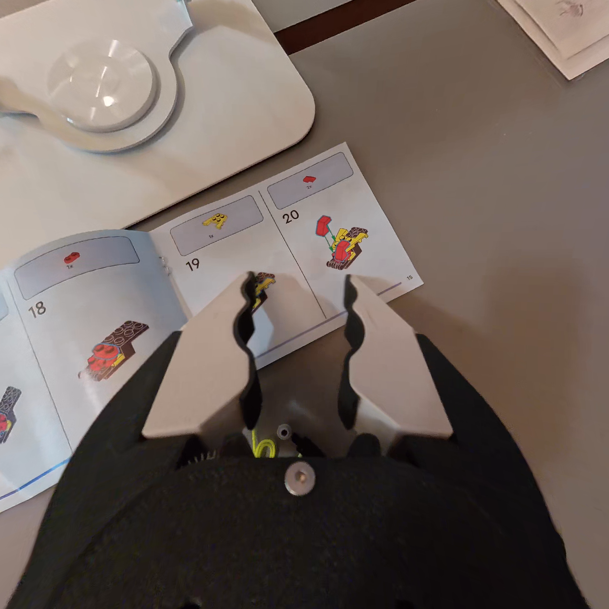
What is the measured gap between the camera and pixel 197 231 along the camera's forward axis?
6.07 inches

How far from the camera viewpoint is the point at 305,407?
144mm

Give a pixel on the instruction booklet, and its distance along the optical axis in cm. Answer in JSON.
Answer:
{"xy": [329, 204], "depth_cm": 16.1}

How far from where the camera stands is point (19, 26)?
0.164 m

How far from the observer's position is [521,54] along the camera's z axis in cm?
18.2

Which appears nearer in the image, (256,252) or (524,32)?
(256,252)

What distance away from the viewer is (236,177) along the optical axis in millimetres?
162

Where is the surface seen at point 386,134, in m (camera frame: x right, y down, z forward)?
(0.054, -0.113, 0.170)

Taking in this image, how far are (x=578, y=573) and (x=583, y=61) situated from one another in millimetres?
322

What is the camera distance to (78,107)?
0.493 feet

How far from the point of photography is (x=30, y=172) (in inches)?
6.00

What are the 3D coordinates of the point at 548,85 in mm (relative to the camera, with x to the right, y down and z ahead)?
(172, -153, 179)

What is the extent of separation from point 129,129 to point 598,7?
13.47 inches

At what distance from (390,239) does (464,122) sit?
100 millimetres

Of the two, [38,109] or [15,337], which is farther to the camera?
[38,109]

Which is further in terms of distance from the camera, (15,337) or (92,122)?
(92,122)

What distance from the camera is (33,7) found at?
166mm

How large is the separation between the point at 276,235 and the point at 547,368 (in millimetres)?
180
